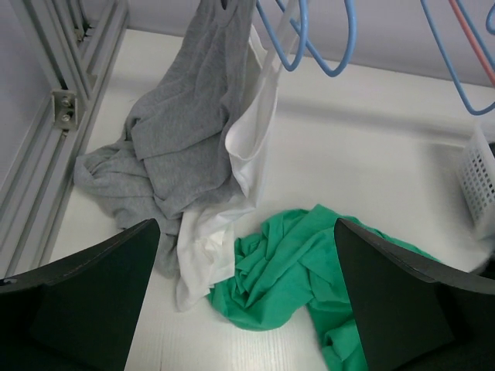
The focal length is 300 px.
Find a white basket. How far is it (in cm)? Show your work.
Position in the image: (476, 169)
Edge pixels: (476, 126), (476, 236)
Size in pixels = 236 − 126 = 110 px
Physical size ≈ 19.3 cm
Distance = focal length × physical size ÷ size in pixels = 300 × 19.3 ÷ 110 = 52.6 cm
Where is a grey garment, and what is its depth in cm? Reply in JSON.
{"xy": [167, 168], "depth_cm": 39.4}
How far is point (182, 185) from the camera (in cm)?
39.0
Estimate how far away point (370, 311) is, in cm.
10.8
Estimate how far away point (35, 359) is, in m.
0.069
